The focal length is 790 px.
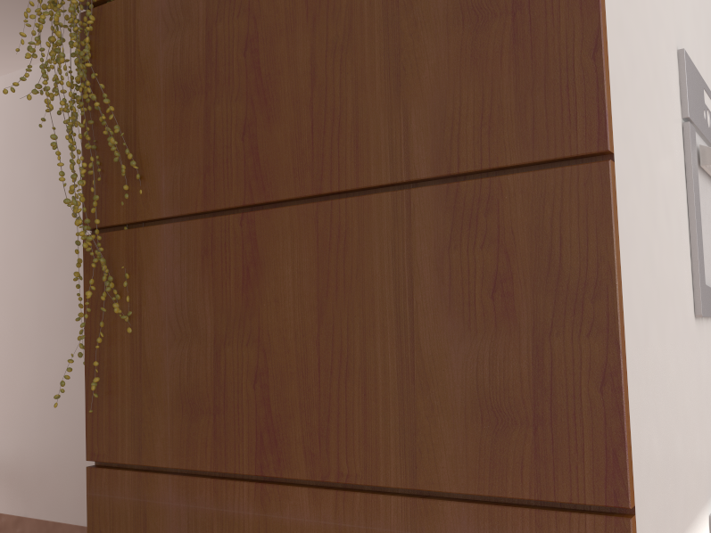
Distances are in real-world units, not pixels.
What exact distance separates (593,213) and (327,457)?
48cm

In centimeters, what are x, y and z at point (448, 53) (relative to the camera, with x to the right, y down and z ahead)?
(12, -27, 102)

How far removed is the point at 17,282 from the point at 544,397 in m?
3.86

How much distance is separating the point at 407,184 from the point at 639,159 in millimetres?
301

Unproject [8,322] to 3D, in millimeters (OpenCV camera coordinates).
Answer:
(-1880, 302, 4232)

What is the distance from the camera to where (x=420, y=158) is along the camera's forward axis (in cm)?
103

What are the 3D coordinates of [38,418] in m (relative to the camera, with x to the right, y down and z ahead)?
(-1.65, 0.79, 4.06)

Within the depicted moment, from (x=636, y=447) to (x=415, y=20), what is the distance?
1.97 feet

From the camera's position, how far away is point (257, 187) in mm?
1173

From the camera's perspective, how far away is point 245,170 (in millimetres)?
1186

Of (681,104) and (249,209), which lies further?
(681,104)

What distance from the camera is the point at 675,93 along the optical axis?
1.32m

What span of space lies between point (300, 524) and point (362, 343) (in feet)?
0.90

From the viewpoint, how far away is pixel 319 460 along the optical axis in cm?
109

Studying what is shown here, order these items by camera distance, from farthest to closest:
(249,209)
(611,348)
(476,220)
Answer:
(249,209) → (476,220) → (611,348)

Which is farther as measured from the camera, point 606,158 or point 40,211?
point 40,211

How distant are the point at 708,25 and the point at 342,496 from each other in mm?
1334

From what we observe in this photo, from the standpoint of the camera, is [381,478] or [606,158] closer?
[606,158]

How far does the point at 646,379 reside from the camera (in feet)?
3.23

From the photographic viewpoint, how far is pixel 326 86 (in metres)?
1.12

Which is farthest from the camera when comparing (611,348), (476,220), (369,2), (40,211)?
(40,211)

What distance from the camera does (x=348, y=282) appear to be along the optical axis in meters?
1.08

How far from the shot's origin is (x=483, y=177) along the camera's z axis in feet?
3.30
